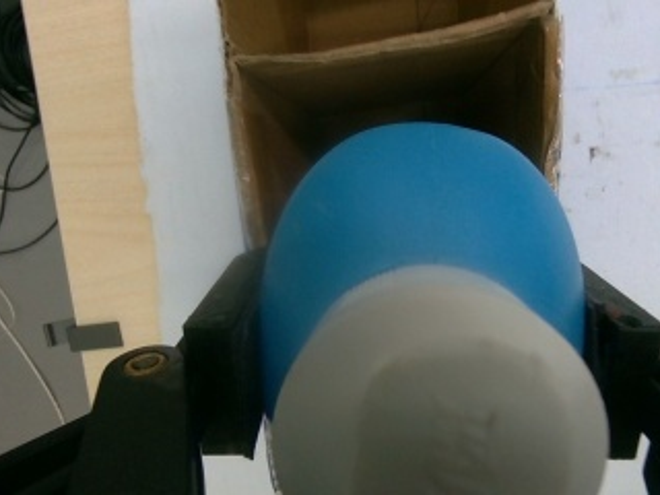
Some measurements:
closer: point (343, 62) or point (172, 285)	point (343, 62)
can see the blue bottle	yes
